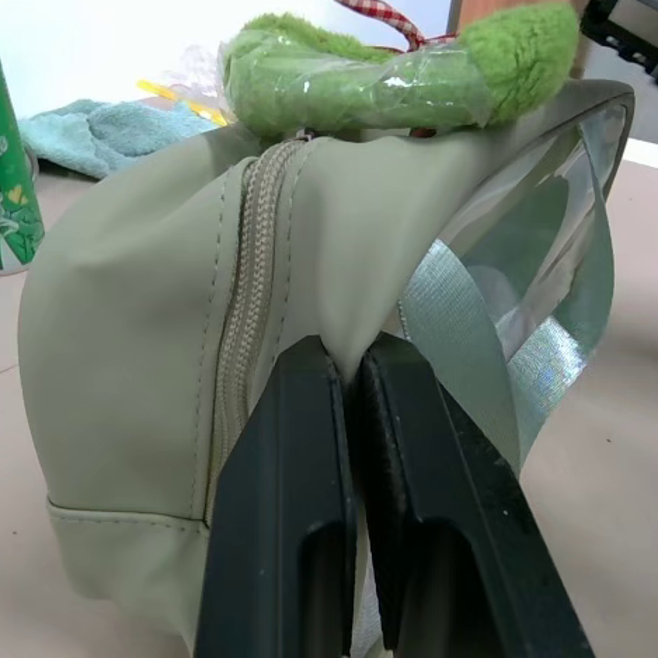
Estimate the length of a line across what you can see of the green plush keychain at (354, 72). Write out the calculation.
Actual size ~ 7.4 cm
Edges: (223, 78), (571, 63)
Apparent size = sqrt((571 - 223)**2 + (78 - 63)**2) = 348 px
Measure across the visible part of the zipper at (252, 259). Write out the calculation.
Actual size ~ 7.0 cm
Edges: (209, 469), (277, 145)
Apparent size = sqrt((277 - 209)**2 + (469 - 145)**2) = 331 px
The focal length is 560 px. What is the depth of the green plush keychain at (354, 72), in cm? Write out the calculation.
Depth = focal length * actual size / apparent size = 560 * 7.4 / 348 = 11.9 cm
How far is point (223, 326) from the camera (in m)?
0.112
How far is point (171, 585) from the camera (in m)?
0.134
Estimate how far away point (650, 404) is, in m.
0.275
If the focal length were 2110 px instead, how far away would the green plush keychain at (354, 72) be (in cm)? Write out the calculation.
Depth = focal length * actual size / apparent size = 2110 * 7.4 / 348 = 44.9 cm
